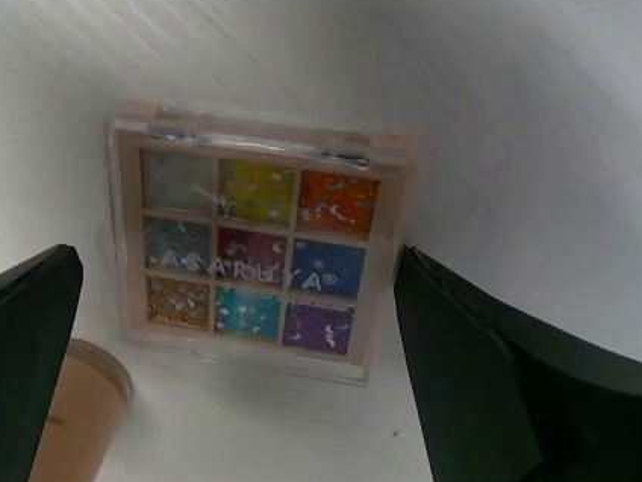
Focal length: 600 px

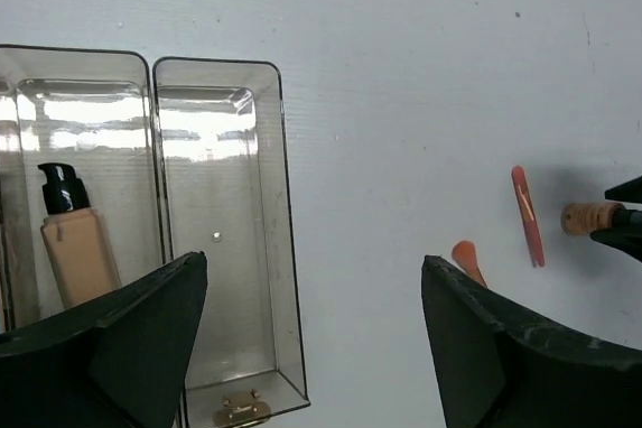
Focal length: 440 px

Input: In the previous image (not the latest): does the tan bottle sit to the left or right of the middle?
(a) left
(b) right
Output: a
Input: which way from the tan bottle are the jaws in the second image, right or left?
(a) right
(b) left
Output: a
